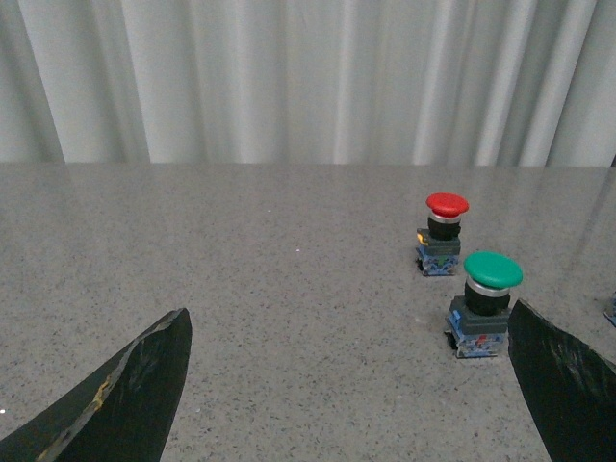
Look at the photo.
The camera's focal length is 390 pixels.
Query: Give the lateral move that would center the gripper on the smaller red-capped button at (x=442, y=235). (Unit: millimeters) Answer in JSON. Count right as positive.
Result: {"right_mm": 116}
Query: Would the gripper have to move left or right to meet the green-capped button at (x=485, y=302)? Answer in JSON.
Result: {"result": "right"}
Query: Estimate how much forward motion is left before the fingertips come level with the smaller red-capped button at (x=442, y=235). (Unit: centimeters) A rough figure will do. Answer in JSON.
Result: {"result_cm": 23}
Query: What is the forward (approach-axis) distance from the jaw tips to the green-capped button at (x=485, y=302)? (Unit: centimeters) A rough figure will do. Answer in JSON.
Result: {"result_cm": 13}
